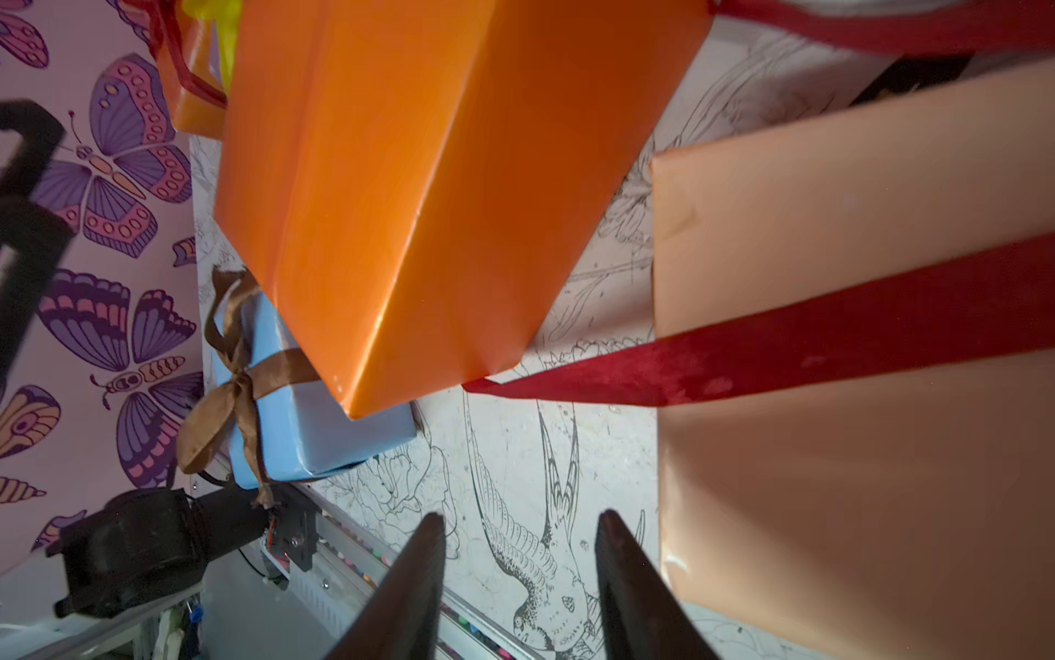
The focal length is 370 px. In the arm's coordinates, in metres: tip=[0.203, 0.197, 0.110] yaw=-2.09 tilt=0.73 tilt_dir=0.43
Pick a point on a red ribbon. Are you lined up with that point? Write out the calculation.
Red ribbon: at (862, 322)
Spot straight below the gripper: (644, 425)
Gap right in the image ≈ 0.067 m
Gap up in the image ≈ 0.051 m
Image right, in the arm's axes = (cos(yaw), sin(yaw)) = (cos(-2.09), sin(-2.09)) = (-0.496, -0.868)
Image up, in the arm's axes = (-sin(yaw), cos(yaw)) = (0.868, -0.496)
Move = gap right · image right + gap up · image up = 0.067 · (-0.496, -0.868) + 0.051 · (0.868, -0.496) = (0.011, -0.083) m
Goal = tip + move = (0.203, 0.197) + (0.011, -0.083) = (0.214, 0.114) m
Distance to move = √(0.011² + (-0.083)²) = 0.084 m
Lined up (within 0.02 m)? 0.084 ≥ 0.02, so no
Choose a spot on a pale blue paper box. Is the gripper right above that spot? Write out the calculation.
Pale blue paper box: at (313, 441)
Spot straight below the gripper: (644, 425)
Gap right in the image ≈ -0.172 m
Gap up in the image ≈ -0.025 m
Image right, in the arm's axes = (cos(yaw), sin(yaw)) = (cos(-2.09), sin(-2.09)) = (-0.496, -0.868)
Image up, in the arm's axes = (-sin(yaw), cos(yaw)) = (0.868, -0.496)
Move = gap right · image right + gap up · image up = -0.172 · (-0.496, -0.868) + (-0.025) · (0.868, -0.496) = (0.064, 0.162) m
Goal = tip + move = (0.203, 0.197) + (0.064, 0.162) = (0.267, 0.359) m
Distance to move = √(0.064² + 0.162²) = 0.174 m
Lined up (within 0.02 m)? 0.174 ≥ 0.02, so no
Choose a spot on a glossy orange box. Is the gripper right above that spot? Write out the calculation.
Glossy orange box: at (437, 133)
Spot straight below the gripper: (644, 425)
Gap right in the image ≈ -0.021 m
Gap up in the image ≈ 0.095 m
Image right, in the arm's axes = (cos(yaw), sin(yaw)) = (cos(-2.09), sin(-2.09)) = (-0.496, -0.868)
Image up, in the arm's axes = (-sin(yaw), cos(yaw)) = (0.868, -0.496)
Move = gap right · image right + gap up · image up = -0.021 · (-0.496, -0.868) + 0.095 · (0.868, -0.496) = (0.093, -0.029) m
Goal = tip + move = (0.203, 0.197) + (0.093, -0.029) = (0.296, 0.168) m
Distance to move = √(0.093² + (-0.029)²) = 0.097 m
Lined up (within 0.02 m)? 0.097 ≥ 0.02, so no
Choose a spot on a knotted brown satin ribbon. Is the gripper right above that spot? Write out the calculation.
Knotted brown satin ribbon: at (283, 369)
Spot straight below the gripper: (644, 425)
Gap right in the image ≈ -0.189 m
Gap up in the image ≈ 0.015 m
Image right, in the arm's axes = (cos(yaw), sin(yaw)) = (cos(-2.09), sin(-2.09)) = (-0.496, -0.868)
Image up, in the arm's axes = (-sin(yaw), cos(yaw)) = (0.868, -0.496)
Move = gap right · image right + gap up · image up = -0.189 · (-0.496, -0.868) + 0.015 · (0.868, -0.496) = (0.107, 0.157) m
Goal = tip + move = (0.203, 0.197) + (0.107, 0.157) = (0.310, 0.354) m
Distance to move = √(0.107² + 0.157²) = 0.190 m
Lined up (within 0.02 m)? 0.190 ≥ 0.02, so no
